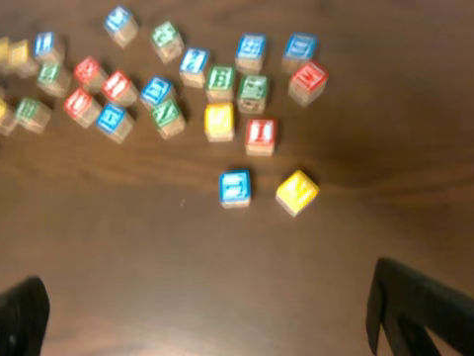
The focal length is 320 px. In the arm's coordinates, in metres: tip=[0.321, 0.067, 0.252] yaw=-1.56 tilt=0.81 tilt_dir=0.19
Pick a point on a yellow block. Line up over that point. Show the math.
Yellow block: at (218, 112)
Where the gripper would land: (246, 298)
Gap right in the picture: about -0.020 m
Gap up in the picture: about 0.200 m
Picture right, in the arm's axes = (cos(yaw), sin(yaw)) = (cos(-1.56), sin(-1.56)) = (0.011, -1.000)
Picture up, in the arm's axes = (-sin(yaw), cos(yaw)) = (1.000, 0.011)
Move = gap right * picture right + gap up * picture up = -0.020 * (0.011, -1.000) + 0.200 * (1.000, 0.011) = (0.200, 0.022) m
Target = tip + move = (0.321, 0.067) + (0.200, 0.022) = (0.521, 0.089) m
Length of the move = sqrt(0.200^2 + 0.022^2) = 0.201 m
Lined up to begin with (within 0.02 m)? 0.201 >= 0.02, so no
